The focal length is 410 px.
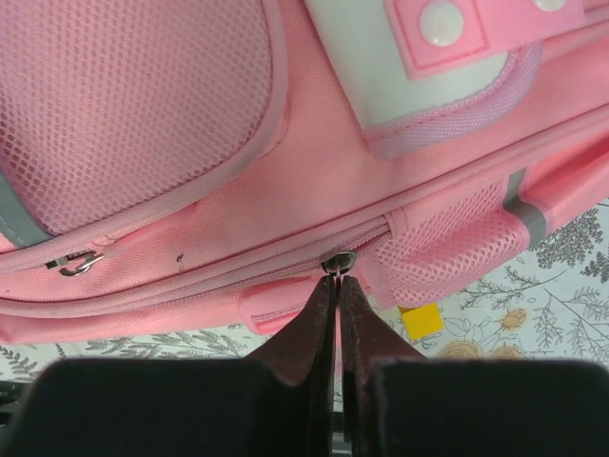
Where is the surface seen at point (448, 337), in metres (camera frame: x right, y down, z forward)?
(0.115, 0.087, 0.318)

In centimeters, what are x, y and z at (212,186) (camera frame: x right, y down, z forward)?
(-2.6, -1.2, 12.2)

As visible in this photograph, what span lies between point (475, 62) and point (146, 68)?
0.084 metres

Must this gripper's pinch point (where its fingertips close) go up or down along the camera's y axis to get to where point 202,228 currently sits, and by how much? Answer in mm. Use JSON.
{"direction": "up", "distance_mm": 20}

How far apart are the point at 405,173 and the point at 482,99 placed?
0.100 feet

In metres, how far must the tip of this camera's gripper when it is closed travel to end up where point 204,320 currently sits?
0.061

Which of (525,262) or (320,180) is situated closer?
(320,180)

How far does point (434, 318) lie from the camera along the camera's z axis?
28.3 centimetres

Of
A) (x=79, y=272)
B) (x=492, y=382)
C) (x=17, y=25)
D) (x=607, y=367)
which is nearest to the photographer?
(x=492, y=382)

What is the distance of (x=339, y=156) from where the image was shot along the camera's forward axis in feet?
0.407

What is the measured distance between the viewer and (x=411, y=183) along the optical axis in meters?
0.125

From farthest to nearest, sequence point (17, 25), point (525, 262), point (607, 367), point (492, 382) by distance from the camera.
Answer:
point (607, 367)
point (525, 262)
point (17, 25)
point (492, 382)

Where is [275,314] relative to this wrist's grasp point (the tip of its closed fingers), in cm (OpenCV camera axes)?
(-2.3, 1.3, 1.0)

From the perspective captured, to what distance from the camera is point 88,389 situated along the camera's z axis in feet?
0.113

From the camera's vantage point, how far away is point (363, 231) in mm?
130

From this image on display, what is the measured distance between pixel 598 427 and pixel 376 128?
97 millimetres

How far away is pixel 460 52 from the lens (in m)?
0.099

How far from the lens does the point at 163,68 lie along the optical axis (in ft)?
0.360

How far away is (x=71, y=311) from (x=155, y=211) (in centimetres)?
5.7

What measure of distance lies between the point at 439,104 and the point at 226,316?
0.112 meters

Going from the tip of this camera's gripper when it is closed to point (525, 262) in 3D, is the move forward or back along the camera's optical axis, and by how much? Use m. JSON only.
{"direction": "forward", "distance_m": 0.149}

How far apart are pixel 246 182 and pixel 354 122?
0.126 ft

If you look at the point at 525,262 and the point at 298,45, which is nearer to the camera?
the point at 298,45

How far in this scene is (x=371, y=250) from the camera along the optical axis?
0.441 ft

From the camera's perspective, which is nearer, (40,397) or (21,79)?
(40,397)

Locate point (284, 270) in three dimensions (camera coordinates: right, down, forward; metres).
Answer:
(-0.007, 0.014, 0.141)

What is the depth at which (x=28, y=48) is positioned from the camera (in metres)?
0.107
